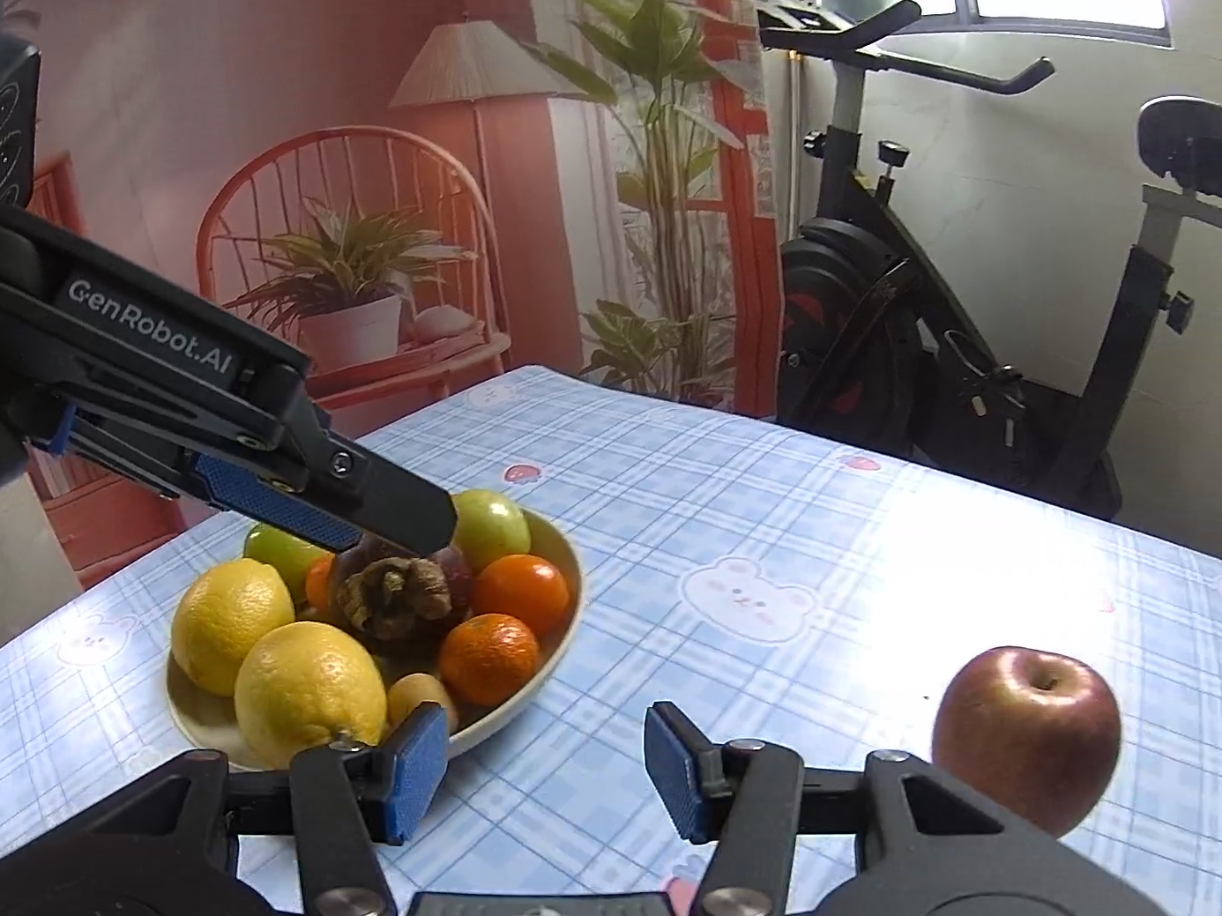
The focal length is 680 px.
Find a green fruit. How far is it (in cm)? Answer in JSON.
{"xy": [490, 531], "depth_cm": 31.2}
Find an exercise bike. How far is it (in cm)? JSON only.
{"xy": [887, 363], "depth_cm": 102.8}
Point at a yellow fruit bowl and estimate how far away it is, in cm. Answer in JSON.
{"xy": [205, 718], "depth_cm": 27.0}
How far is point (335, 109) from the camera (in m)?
0.737
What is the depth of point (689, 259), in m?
1.025
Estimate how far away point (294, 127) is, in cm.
73.1
